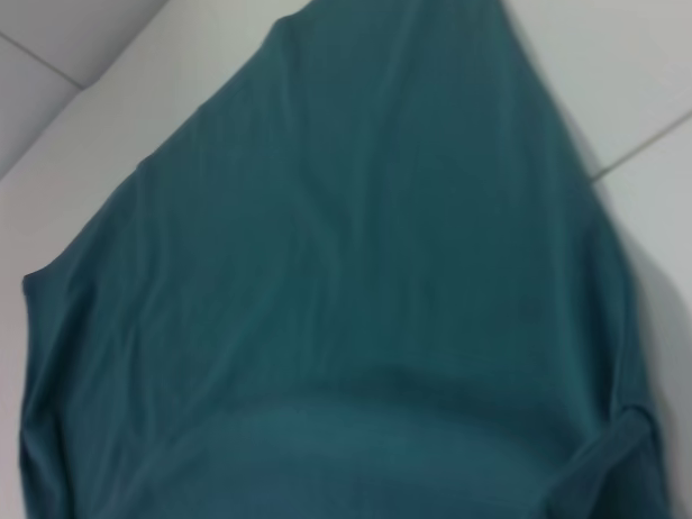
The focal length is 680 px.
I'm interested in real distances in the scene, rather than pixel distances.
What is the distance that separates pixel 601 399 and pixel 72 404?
426mm

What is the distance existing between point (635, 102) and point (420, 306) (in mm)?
131

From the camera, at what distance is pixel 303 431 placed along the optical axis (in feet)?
1.134

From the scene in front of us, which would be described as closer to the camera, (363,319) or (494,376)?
(494,376)

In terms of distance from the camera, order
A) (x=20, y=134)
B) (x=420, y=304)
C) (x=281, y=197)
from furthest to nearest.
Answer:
(x=20, y=134) > (x=281, y=197) > (x=420, y=304)

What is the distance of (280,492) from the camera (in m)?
0.340

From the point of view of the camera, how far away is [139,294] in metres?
0.533

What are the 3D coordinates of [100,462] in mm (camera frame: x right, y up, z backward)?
(-168, -139, -473)

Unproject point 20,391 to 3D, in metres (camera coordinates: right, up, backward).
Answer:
(-0.289, -0.118, -0.617)

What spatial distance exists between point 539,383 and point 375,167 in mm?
176

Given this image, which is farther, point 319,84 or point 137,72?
point 137,72

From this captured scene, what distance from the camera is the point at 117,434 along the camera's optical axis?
0.473 m

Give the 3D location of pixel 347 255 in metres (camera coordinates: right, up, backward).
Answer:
(0.001, 0.002, -0.382)

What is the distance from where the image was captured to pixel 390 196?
0.378m

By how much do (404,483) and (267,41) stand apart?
0.402m

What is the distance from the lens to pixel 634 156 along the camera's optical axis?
28.5 cm

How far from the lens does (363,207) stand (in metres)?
0.389

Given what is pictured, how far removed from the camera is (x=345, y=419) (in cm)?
32.9

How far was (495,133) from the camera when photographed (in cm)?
34.3

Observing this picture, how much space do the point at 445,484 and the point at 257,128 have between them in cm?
32.4

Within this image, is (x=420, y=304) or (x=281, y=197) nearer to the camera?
(x=420, y=304)

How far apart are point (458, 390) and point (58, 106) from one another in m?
0.754

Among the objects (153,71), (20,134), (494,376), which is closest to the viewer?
(494,376)
